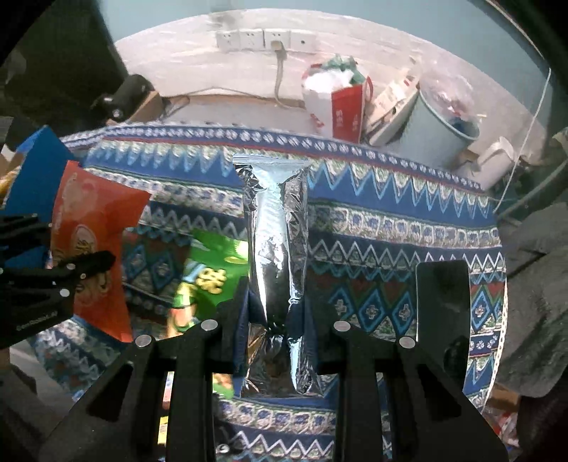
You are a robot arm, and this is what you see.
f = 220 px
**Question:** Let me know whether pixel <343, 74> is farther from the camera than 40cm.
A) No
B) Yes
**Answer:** B)

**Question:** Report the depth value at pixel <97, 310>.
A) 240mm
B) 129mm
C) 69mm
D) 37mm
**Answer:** B)

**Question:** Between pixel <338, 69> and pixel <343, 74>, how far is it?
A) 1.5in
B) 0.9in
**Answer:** B)

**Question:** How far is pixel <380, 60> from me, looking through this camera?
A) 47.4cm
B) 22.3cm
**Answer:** A)

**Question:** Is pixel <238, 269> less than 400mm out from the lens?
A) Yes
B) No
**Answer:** A)

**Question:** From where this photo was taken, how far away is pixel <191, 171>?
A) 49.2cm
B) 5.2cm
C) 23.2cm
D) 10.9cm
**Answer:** C)

